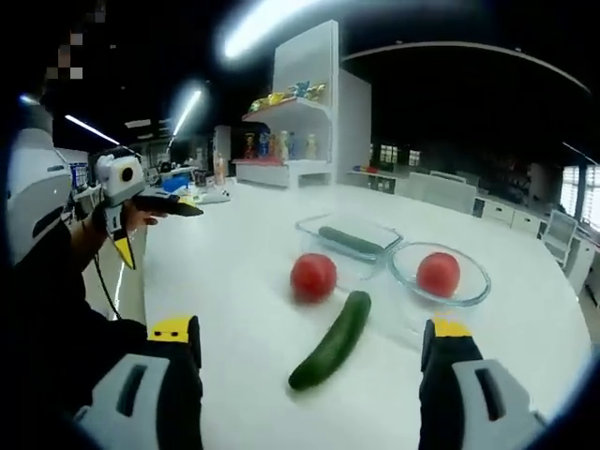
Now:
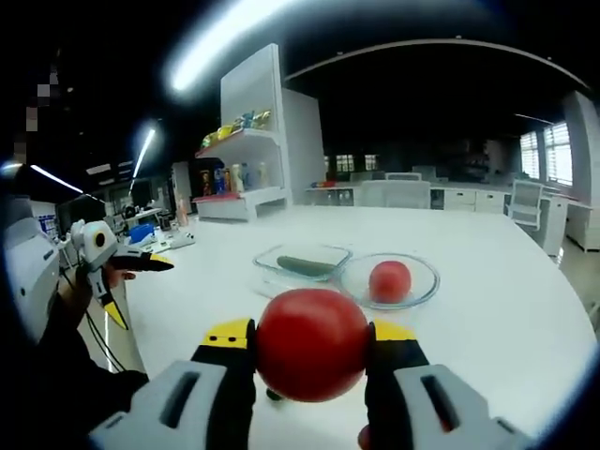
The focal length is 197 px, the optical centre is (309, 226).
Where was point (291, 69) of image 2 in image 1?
[348, 50]
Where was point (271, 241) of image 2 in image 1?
[312, 212]
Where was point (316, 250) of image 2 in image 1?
[364, 227]
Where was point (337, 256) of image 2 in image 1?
[386, 237]
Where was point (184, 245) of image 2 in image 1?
[217, 201]
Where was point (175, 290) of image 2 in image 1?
[202, 243]
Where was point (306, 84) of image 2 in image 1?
[361, 68]
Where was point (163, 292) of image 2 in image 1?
[188, 244]
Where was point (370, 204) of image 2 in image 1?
[413, 197]
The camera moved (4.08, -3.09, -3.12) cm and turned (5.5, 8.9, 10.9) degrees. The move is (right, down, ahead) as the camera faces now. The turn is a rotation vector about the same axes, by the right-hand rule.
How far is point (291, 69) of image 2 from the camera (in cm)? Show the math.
Same point in image 1: (348, 50)
Lens distortion: too large to triangulate
Depth by eye ≈ 252.2 cm
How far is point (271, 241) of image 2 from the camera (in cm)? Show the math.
Same point in image 1: (312, 212)
Lens distortion: small
Corrected for the turn = (312, 212) rotated by (-5.5, -8.9, -10.9) degrees = (280, 233)
Parallax in x = 280 - 271 = 9 px, too small to triangulate
Depth by eye ≈ 74.1 cm
